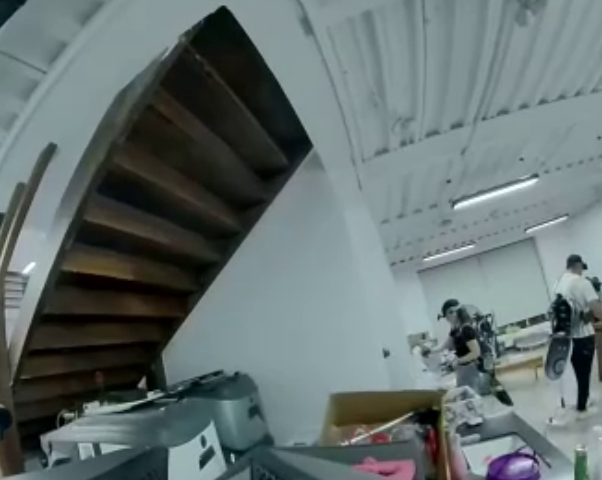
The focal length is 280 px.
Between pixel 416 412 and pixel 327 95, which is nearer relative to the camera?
pixel 416 412

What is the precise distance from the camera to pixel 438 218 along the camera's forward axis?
417.0 centimetres

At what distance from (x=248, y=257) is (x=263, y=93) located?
1.069m

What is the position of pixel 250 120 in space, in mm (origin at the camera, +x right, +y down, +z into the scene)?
(-243, -647, 1508)

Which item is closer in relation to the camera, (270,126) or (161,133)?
(161,133)

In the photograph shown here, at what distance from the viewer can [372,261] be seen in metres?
2.169

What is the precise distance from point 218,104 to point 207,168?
0.351 meters

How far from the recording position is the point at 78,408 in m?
1.235

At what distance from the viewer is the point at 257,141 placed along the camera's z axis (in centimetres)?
167.8

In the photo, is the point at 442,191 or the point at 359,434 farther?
the point at 442,191

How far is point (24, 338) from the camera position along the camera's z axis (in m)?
0.881

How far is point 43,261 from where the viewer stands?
0.927m

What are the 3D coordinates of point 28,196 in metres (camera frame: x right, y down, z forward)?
(-1.304, -0.314, 0.991)

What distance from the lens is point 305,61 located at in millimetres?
1262

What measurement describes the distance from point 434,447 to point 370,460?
22.76 inches

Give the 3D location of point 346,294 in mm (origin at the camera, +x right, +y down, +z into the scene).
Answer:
(295, 336, 1818)

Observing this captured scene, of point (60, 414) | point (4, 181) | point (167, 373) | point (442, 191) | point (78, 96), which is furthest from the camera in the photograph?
point (442, 191)

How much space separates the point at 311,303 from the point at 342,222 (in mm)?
574

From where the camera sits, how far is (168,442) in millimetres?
674

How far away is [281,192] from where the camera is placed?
2089 millimetres

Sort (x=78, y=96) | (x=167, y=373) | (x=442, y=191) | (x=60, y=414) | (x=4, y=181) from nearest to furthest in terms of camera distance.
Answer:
(x=78, y=96) → (x=4, y=181) → (x=60, y=414) → (x=167, y=373) → (x=442, y=191)

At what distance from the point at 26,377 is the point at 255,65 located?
7.090 feet

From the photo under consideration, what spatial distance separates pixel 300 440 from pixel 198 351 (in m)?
1.036
